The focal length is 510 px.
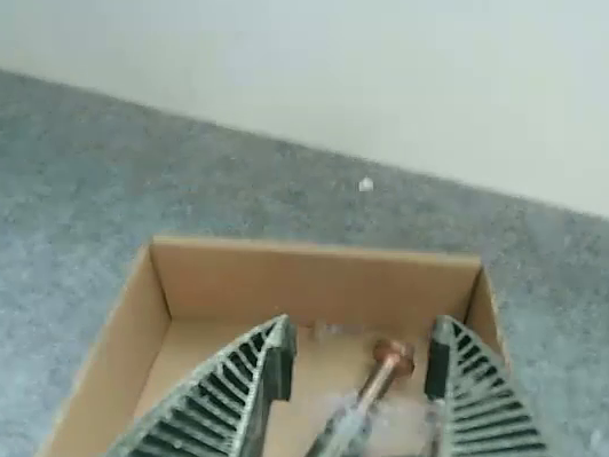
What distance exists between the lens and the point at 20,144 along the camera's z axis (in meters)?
0.42

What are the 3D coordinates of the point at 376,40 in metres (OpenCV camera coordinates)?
(0.046, -0.122, 0.334)

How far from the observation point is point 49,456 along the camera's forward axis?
17.3 cm

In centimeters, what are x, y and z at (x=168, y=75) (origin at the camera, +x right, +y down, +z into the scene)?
(-11.0, -12.5, 43.3)

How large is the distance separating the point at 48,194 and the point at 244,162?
0.441ft

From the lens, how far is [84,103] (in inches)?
18.46

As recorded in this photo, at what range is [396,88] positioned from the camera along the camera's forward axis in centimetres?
34.8

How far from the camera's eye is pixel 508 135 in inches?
12.99

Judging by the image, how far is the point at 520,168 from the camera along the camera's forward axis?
0.34 m

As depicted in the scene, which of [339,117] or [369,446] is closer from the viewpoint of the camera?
[369,446]

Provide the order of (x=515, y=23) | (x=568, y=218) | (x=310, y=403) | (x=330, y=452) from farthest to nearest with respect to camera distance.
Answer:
(x=568, y=218) > (x=515, y=23) > (x=310, y=403) > (x=330, y=452)

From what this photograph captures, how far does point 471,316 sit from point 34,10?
0.44 m

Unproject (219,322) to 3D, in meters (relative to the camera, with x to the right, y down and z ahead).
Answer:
(-0.044, 0.049, 0.270)

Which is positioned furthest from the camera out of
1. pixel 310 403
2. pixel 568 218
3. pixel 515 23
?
pixel 568 218

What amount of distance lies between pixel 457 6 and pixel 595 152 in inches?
4.86

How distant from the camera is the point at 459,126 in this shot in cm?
34.2

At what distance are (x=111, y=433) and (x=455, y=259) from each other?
0.16 m

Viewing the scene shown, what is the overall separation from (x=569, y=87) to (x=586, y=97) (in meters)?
0.01

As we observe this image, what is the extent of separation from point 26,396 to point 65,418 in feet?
0.26

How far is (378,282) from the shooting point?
24.2 cm

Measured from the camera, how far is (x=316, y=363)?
0.25m

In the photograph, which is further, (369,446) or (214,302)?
(214,302)

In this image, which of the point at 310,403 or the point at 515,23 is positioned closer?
the point at 310,403
